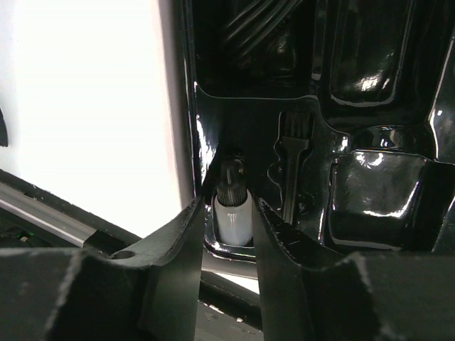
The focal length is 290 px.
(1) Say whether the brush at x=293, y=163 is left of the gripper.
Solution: No
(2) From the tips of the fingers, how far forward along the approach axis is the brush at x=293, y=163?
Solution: 0.011 metres
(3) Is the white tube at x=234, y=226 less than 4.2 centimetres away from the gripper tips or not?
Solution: Yes
